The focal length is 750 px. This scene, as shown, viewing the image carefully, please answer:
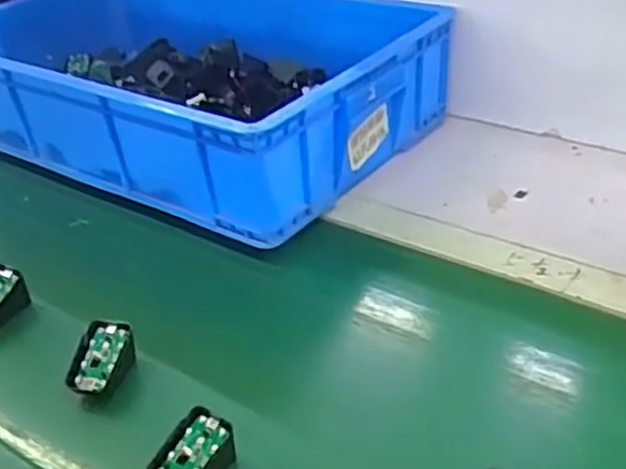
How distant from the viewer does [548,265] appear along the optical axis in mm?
724

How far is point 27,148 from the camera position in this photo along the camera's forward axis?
3.273 ft

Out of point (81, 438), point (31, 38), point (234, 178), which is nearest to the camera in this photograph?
point (81, 438)

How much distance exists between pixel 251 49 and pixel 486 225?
1.791ft

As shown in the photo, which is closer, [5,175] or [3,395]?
[3,395]

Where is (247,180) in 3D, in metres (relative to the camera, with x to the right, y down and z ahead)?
(-0.066, -0.054, 0.762)

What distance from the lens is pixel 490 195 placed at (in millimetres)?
847

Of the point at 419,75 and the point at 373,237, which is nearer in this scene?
the point at 373,237

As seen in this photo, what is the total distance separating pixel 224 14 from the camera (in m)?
1.159

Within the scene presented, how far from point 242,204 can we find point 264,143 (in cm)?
8.4

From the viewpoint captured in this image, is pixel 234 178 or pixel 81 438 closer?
pixel 81 438

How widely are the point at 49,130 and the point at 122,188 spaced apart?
0.137m

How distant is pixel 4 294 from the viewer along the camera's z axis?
74.2cm

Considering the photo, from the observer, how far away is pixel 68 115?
89.8 cm

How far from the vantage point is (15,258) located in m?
0.867

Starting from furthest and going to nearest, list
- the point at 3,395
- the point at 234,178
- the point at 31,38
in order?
the point at 31,38 → the point at 234,178 → the point at 3,395

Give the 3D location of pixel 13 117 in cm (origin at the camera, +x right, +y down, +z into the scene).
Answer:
(-38.8, -15.1, 98.2)

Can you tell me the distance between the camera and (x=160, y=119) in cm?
79.2

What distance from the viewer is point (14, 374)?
716mm

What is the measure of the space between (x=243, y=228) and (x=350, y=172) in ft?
0.512

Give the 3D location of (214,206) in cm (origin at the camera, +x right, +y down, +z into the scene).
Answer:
(-10.5, -2.9, 80.0)

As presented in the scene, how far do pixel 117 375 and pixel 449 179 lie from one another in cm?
45.0

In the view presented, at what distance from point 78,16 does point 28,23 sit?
0.094 meters
